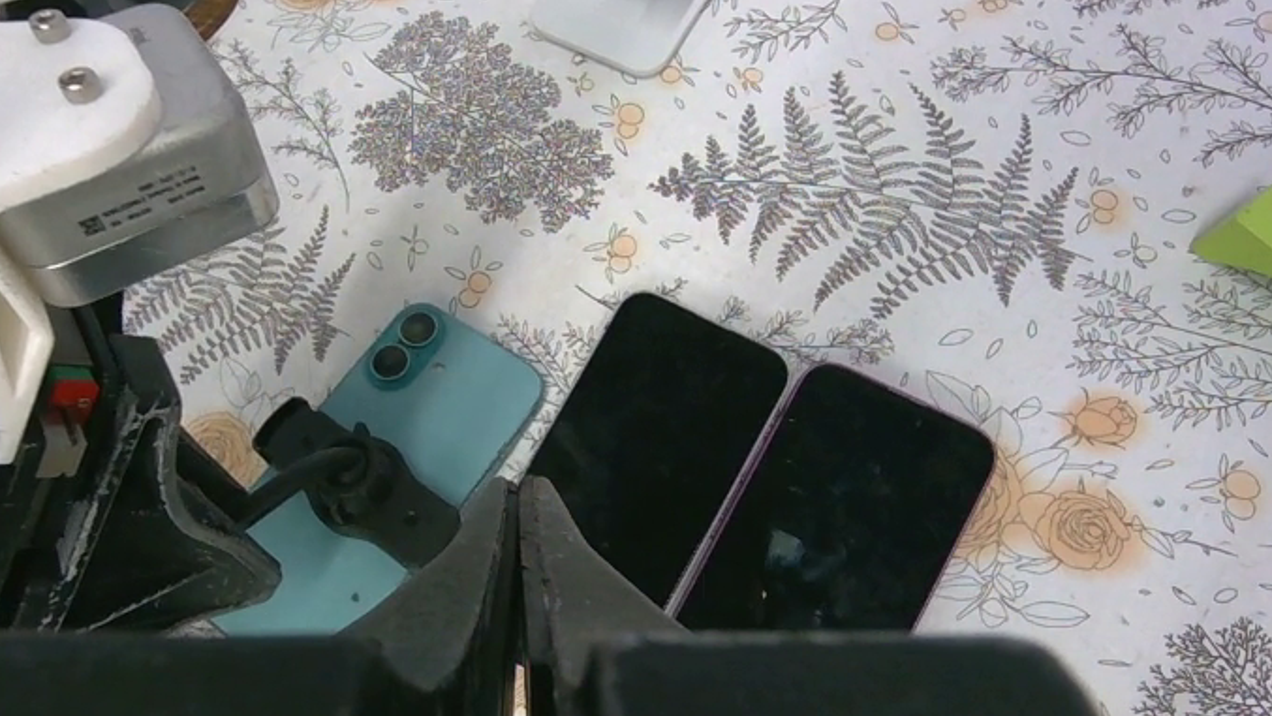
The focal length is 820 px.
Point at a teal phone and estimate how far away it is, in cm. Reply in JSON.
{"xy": [436, 388], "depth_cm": 32.1}
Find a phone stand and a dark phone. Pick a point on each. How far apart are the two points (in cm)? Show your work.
Phone stand: pixel (619, 12), depth ≈ 34.8 cm
Dark phone: pixel (673, 397), depth ≈ 30.3 cm
Offset across the image ≈ 16.6 cm
Depth offset = 34.8 - 30.3 = 4.5 cm
Straight-line distance = √(offset across the image² + depth offset²) = √(16.6² + 4.5²) = 17.2 cm
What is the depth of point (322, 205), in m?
0.361
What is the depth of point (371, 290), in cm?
34.7
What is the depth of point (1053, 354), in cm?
29.0
